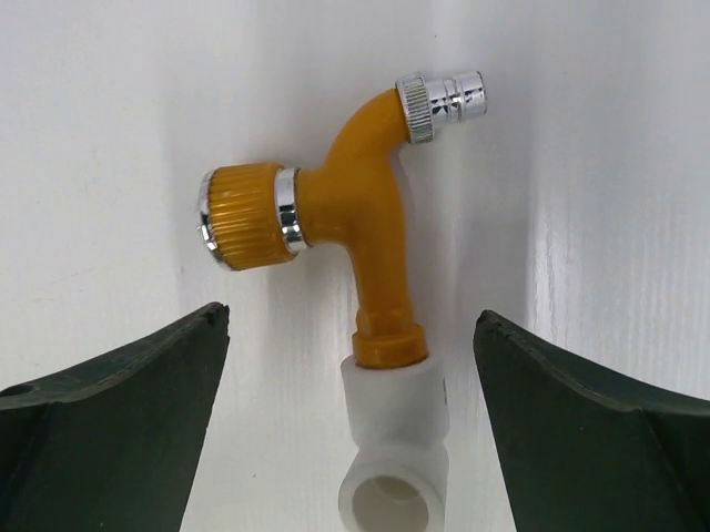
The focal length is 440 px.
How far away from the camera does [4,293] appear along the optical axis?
0.689 feet

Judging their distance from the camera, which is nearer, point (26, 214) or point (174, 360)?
point (174, 360)

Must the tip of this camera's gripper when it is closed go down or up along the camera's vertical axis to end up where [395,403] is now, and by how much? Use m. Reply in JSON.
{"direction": "down", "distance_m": 0.029}

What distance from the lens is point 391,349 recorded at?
0.149 metres

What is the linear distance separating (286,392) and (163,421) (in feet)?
0.300

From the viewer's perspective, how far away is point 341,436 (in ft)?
0.618

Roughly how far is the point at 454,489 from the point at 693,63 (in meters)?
0.181

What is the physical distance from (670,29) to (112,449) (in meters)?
0.197

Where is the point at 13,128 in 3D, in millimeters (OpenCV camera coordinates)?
(-155, -62, 195)

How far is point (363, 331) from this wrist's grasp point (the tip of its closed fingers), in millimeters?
9

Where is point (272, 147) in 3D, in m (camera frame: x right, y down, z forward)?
(-0.034, -0.047, 0.174)

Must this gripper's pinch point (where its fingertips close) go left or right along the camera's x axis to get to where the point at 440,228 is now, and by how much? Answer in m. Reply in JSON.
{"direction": "right", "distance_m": 0.035}

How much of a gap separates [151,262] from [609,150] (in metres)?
0.189

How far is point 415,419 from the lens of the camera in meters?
0.148

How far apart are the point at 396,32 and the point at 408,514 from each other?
0.168m

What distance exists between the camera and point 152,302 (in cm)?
19.5

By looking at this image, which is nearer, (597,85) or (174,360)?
(174,360)

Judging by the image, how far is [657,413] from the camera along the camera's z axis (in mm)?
62

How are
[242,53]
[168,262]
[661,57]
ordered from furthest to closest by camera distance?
[168,262]
[242,53]
[661,57]

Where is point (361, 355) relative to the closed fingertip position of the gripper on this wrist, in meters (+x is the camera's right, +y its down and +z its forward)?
(0.004, 0.014, 0.004)

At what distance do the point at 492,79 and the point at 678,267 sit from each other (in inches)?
3.72

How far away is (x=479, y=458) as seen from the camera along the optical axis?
178 mm

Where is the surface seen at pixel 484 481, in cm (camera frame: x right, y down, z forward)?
(5.3, 9.0, 17.9)

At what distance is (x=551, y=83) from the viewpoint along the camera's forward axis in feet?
0.497

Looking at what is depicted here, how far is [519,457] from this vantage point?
4.24 inches

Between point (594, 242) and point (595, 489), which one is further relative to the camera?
point (594, 242)

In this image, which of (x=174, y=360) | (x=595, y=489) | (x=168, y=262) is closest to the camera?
(x=595, y=489)
